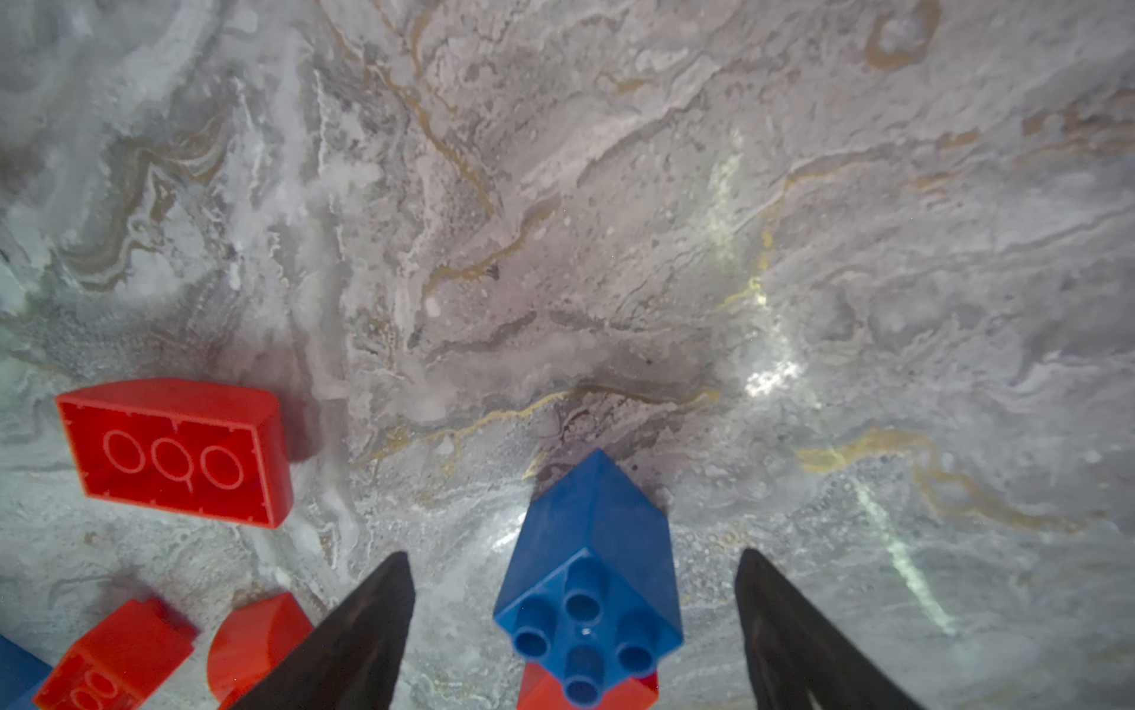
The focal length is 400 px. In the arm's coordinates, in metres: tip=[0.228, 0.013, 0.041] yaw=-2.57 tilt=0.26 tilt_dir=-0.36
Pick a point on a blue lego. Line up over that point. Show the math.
Blue lego: pixel (589, 617)
Going straight down, the gripper lands at: (566, 574)
Offset right in the picture ≈ 0.007 m
Offset up in the picture ≈ 0.004 m
Picture right, in the arm's axes = (cos(yaw), sin(yaw)) = (cos(-2.57), sin(-2.57)) = (-0.841, -0.541)
Picture up, in the arm's axes = (-sin(yaw), cos(yaw)) = (0.541, -0.841)
Move = offset right · picture right + offset up · picture up = 0.007 · (-0.841, -0.541) + 0.004 · (0.541, -0.841) = (-0.004, -0.007) m
Goal = tip + move = (0.228, 0.013) + (-0.004, -0.007) = (0.224, 0.006) m
Length of the move = √((-0.004)² + (-0.007)²) = 0.008 m
Lined up before moving (within 0.02 m)? 0.008 < 0.02, so yes
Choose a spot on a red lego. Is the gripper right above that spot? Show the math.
Red lego: pixel (175, 445)
Going straight down, the gripper lands at: (566, 574)
Offset right in the picture ≈ -0.115 m
Offset up in the picture ≈ 0.018 m
Picture right, in the arm's axes = (cos(yaw), sin(yaw)) = (cos(-2.57), sin(-2.57)) = (-0.841, -0.541)
Picture up, in the arm's axes = (-sin(yaw), cos(yaw)) = (0.541, -0.841)
Move = offset right · picture right + offset up · picture up = -0.115 · (-0.841, -0.541) + 0.018 · (0.541, -0.841) = (0.106, 0.047) m
Goal = tip + move = (0.228, 0.013) + (0.106, 0.047) = (0.334, 0.060) m
Length of the move = √(0.106² + 0.047²) = 0.116 m
Lined up (within 0.02 m)? 0.116 ≥ 0.02, so no
